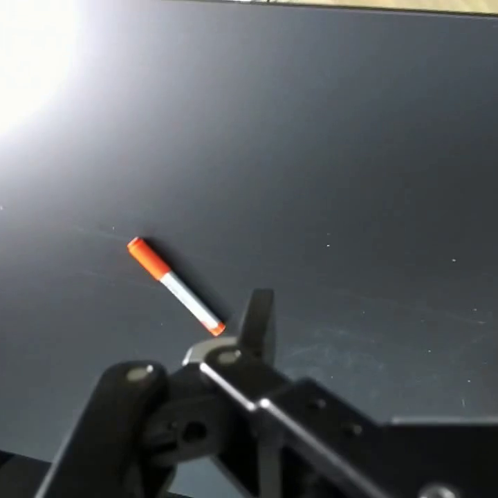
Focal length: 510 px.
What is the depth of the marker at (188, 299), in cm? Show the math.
Actual span ≈ 14.2 cm
Endpoints: (130, 241), (221, 332)
Span in the image = √((221 - 130)² + (332 - 241)²) = 129 px
Distance from the camera = focal length · actual span / span in the image = 510 · 14.2 / 129 = 56.1 cm
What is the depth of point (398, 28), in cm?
38.9
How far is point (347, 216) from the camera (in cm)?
48.0
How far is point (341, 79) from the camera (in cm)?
41.7
